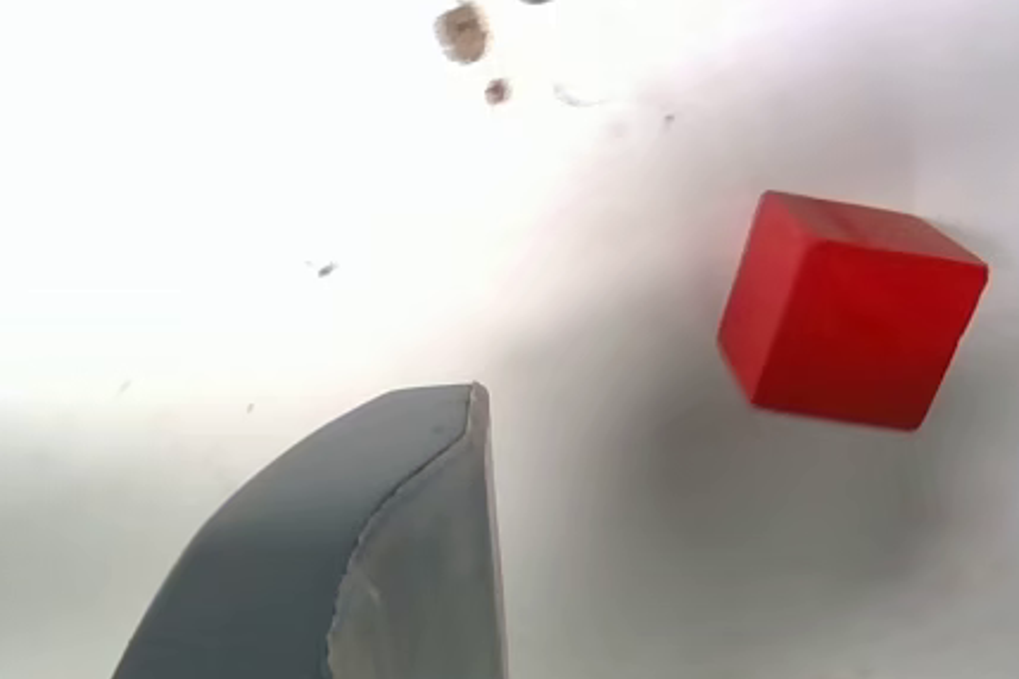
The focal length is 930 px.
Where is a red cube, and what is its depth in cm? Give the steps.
Position in the image: (851, 302)
Endpoints: (737, 280), (955, 348)
Size in pixels = sqrt((955 - 737)^2 + (348 - 280)^2) = 228 px
Real size: about 5.1 cm
Distance = focal length * real size / size in pixels = 930 * 5.1 / 228 = 20.8 cm
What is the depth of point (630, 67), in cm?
20.8
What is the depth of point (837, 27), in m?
0.20
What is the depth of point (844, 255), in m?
0.19
